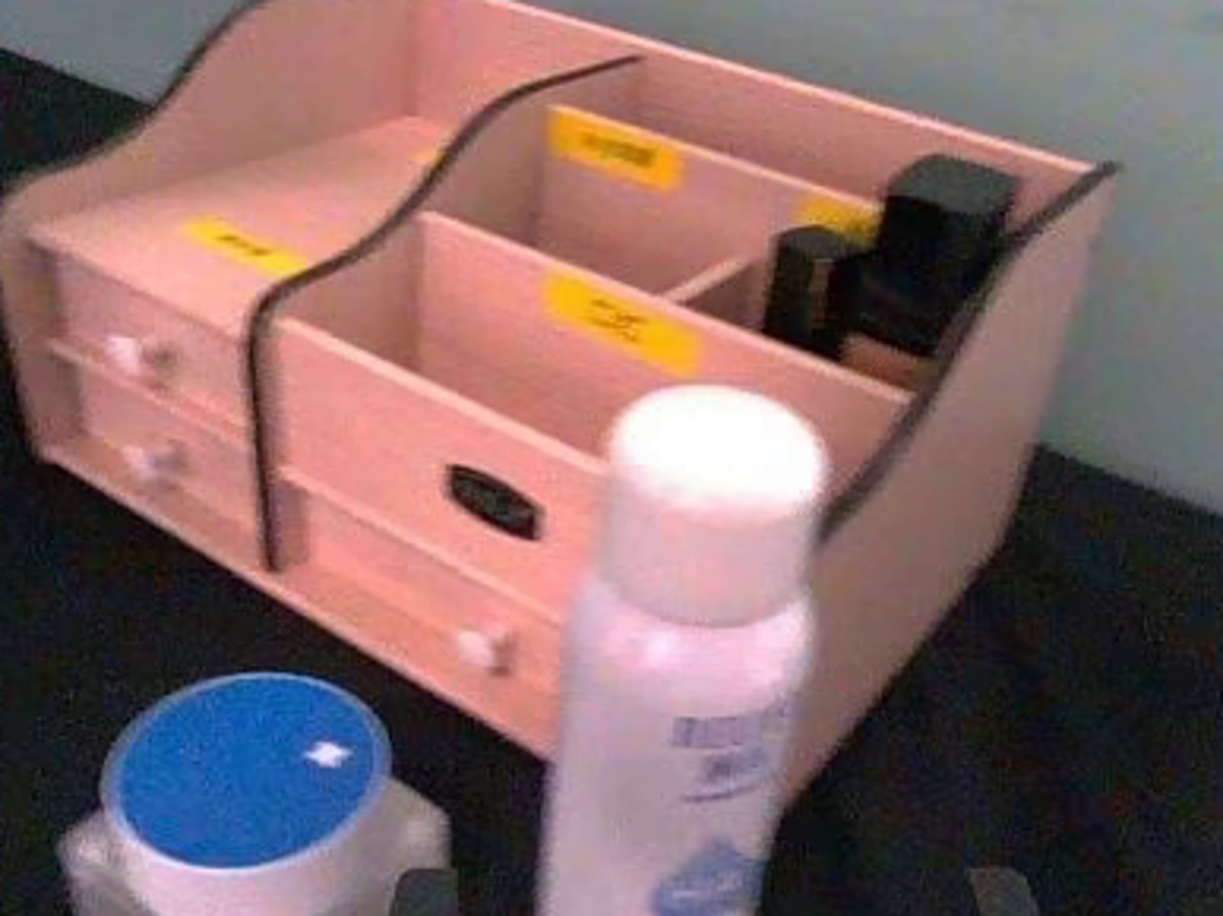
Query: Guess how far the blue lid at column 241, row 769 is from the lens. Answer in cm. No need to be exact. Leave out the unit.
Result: 25
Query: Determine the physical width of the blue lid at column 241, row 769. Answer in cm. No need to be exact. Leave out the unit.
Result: 5
